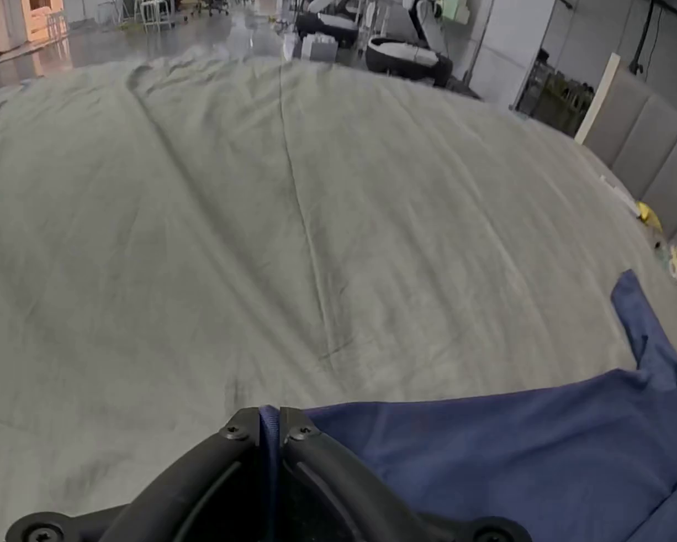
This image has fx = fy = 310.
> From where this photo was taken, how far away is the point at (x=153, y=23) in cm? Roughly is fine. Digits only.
307
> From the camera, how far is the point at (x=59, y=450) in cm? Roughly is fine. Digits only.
10
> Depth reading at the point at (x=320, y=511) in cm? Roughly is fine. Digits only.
7
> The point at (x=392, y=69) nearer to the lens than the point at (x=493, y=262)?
no
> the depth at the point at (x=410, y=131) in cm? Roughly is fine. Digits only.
45
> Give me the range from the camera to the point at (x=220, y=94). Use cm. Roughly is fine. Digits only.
40
